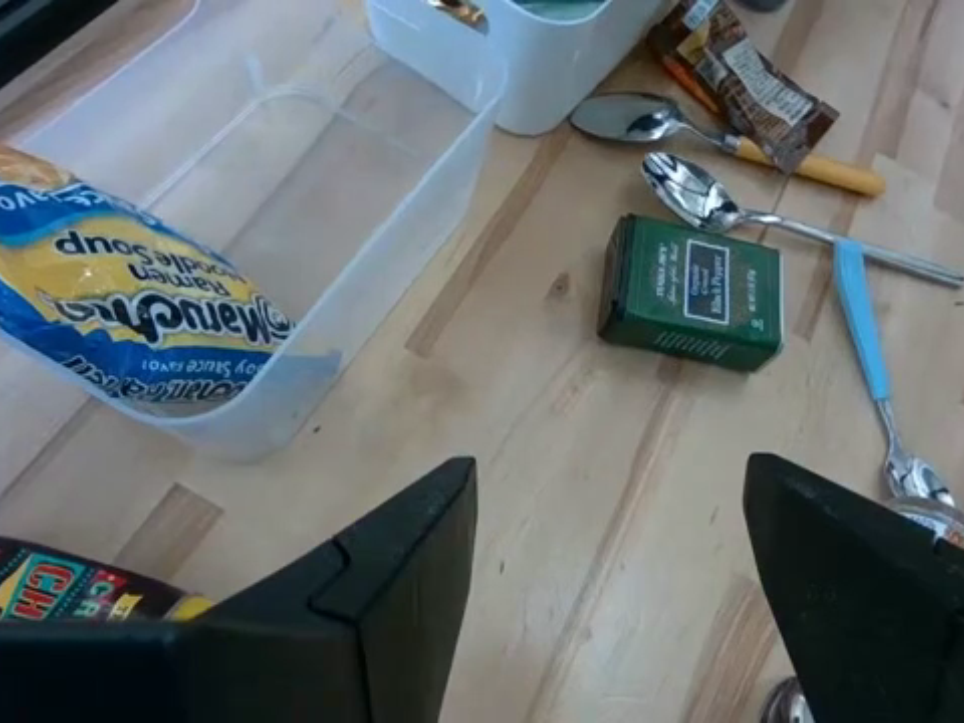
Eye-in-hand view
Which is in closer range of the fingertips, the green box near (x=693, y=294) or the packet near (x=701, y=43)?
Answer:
The green box.
